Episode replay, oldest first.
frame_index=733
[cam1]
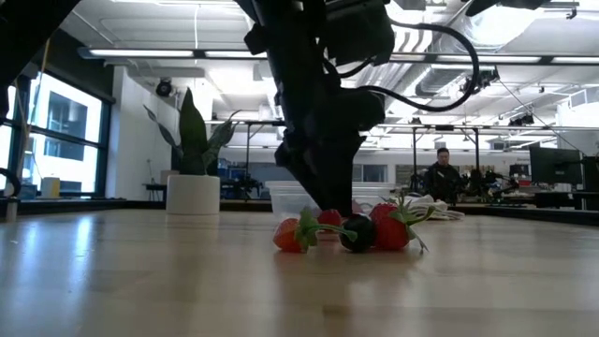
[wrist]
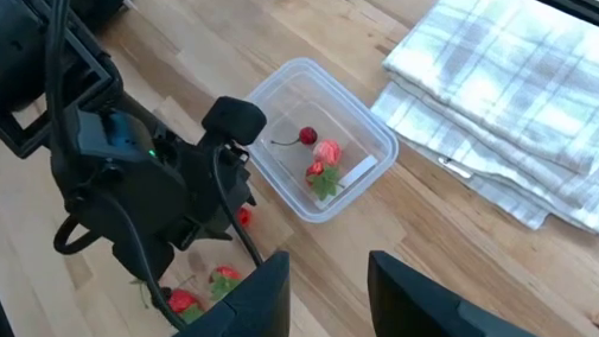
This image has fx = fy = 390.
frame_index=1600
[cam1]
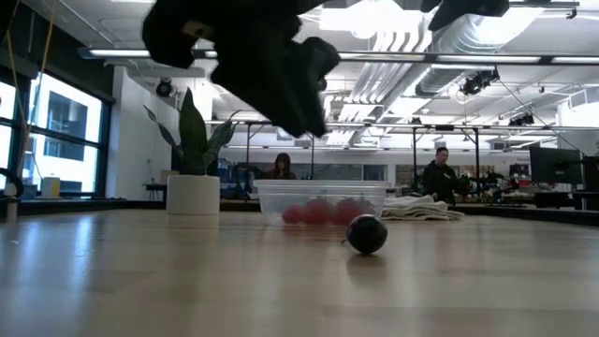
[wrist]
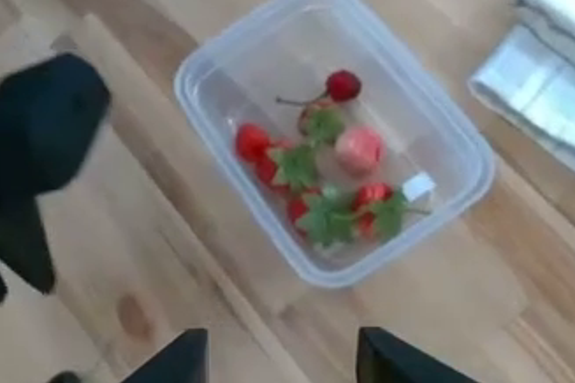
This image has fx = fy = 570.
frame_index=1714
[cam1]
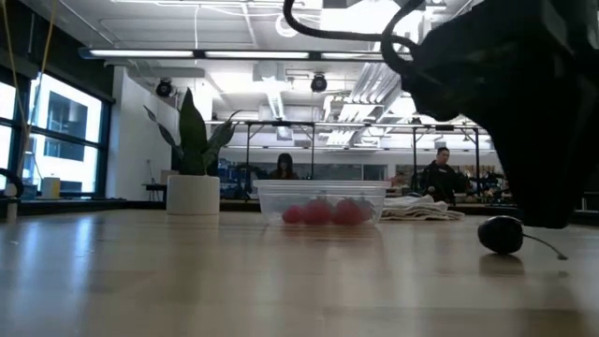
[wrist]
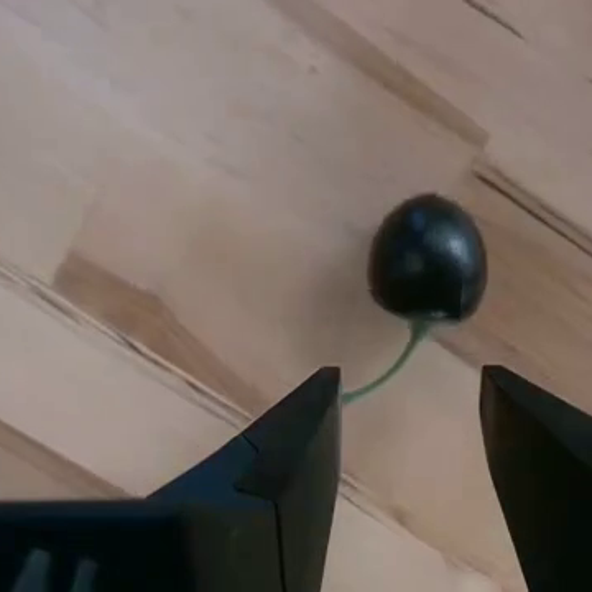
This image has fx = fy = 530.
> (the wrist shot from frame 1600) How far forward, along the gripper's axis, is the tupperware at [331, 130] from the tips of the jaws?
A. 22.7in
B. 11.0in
B. 11.0in
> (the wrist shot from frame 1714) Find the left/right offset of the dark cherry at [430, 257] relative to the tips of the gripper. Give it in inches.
right: 0.1in
